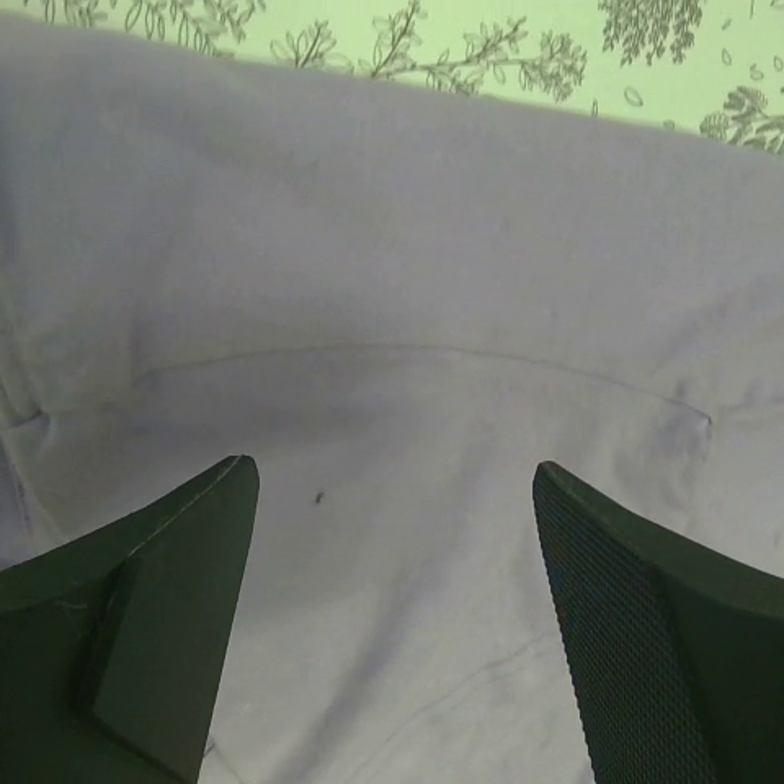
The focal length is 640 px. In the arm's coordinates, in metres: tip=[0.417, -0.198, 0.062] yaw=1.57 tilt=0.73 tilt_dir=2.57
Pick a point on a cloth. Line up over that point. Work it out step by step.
Cloth: at (402, 294)
Where the gripper would land: (327, 422)
Gap right in the picture ≈ 0.024 m
Gap up in the picture ≈ 0.035 m
Picture right, in the arm's axes = (cos(yaw), sin(yaw)) = (cos(1.57), sin(1.57)) = (0.001, 1.000)
Picture up, in the arm's axes = (-sin(yaw), cos(yaw)) = (-1.000, 0.001)
Move = gap right × picture right + gap up × picture up = 0.024 × (0.001, 1.000) + 0.035 × (-1.000, 0.001) = (-0.035, 0.024) m
Goal = tip + move = (0.417, -0.198) + (-0.035, 0.024) = (0.382, -0.174) m
Distance to move = √((-0.035)² + 0.024²) = 0.042 m
Lined up before moving (within 0.02 m)? 0.042 ≥ 0.02, so no
